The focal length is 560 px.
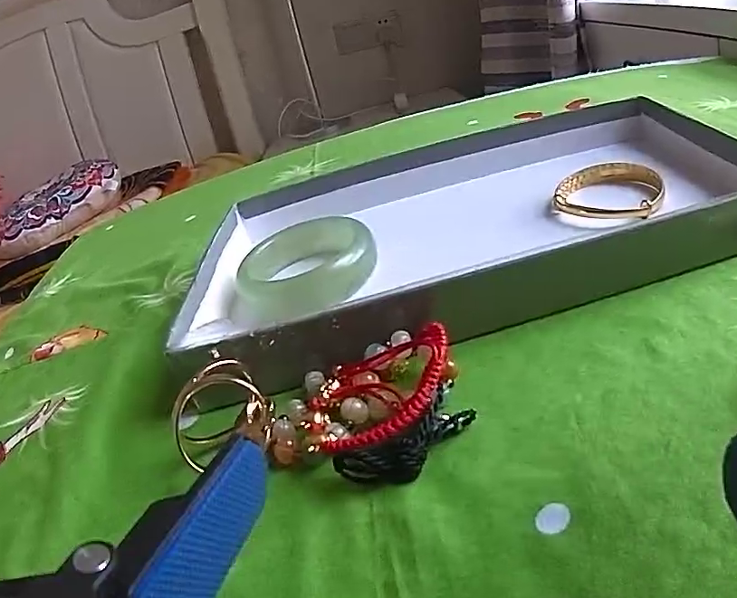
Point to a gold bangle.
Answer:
(609, 194)

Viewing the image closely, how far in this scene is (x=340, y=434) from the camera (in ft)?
0.625

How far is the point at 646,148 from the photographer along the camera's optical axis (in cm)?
32.8

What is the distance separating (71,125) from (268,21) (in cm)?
62.9

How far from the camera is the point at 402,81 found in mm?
1431

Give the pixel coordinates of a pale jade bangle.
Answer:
(308,262)

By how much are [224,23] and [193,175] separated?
1.315ft

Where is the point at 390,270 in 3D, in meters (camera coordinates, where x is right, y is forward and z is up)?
(0.011, 0.288, 0.014)

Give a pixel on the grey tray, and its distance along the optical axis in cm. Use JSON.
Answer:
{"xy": [497, 297], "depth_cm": 21.4}

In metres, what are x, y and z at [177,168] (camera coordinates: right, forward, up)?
(-0.494, 1.329, 0.317)

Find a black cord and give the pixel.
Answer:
(397,458)

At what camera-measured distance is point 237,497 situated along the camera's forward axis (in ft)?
0.350

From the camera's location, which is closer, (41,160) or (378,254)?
(378,254)

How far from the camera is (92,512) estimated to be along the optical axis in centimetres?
20.2

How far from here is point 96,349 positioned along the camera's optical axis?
32.4 cm

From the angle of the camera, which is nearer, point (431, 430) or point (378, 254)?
point (431, 430)

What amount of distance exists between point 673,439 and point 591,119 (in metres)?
0.264

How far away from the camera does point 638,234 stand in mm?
202

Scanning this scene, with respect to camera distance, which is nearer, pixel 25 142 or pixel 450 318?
pixel 450 318

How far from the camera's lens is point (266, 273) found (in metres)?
0.300

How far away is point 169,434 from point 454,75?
140.7 centimetres
